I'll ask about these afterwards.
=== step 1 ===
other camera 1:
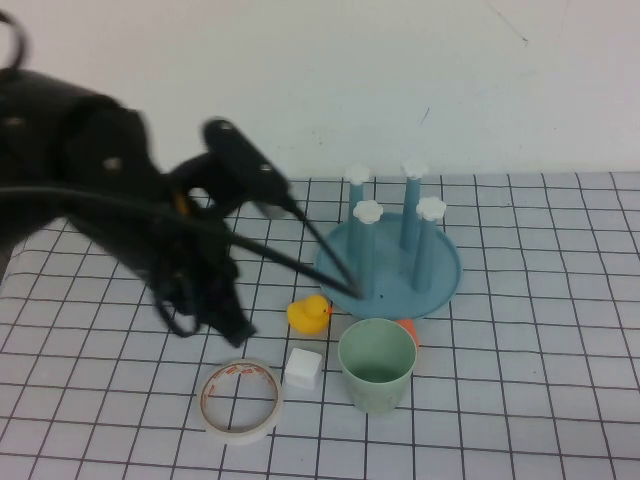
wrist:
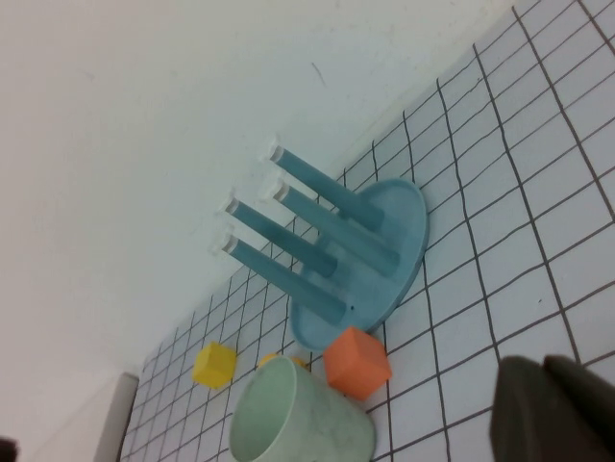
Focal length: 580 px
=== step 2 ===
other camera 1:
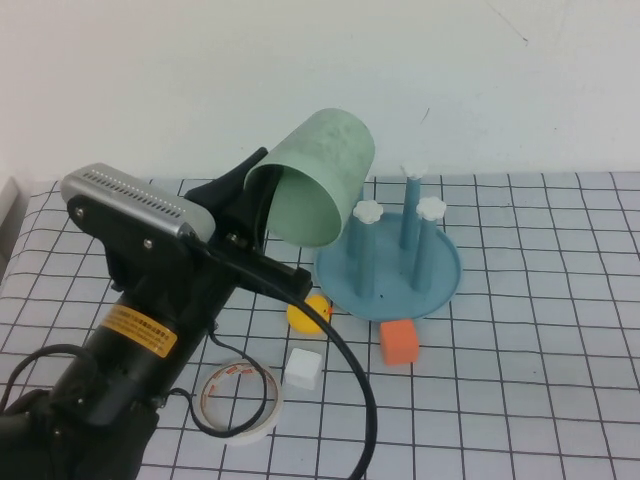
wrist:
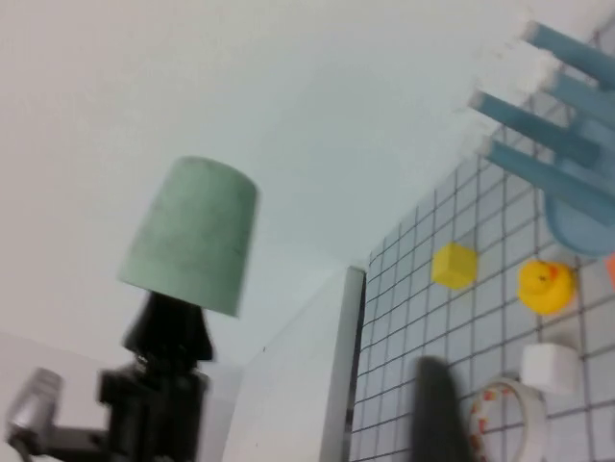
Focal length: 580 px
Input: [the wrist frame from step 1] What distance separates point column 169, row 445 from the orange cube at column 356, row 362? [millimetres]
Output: 374
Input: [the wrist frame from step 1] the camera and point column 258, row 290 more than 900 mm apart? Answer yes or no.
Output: no
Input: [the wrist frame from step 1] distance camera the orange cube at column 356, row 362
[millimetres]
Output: 407
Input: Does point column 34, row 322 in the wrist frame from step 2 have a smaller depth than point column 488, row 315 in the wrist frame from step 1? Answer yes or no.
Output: no
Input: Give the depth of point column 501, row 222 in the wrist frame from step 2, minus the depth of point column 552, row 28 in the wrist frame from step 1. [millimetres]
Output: 118
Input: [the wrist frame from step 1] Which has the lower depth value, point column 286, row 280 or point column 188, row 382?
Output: point column 286, row 280
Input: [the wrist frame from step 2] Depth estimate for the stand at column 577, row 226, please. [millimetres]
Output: 475
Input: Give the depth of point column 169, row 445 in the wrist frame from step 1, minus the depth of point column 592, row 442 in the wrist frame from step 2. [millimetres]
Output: 289
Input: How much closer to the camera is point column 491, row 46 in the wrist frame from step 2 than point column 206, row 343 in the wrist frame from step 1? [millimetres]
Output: 151
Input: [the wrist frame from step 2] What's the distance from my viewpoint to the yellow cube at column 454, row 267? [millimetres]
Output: 596
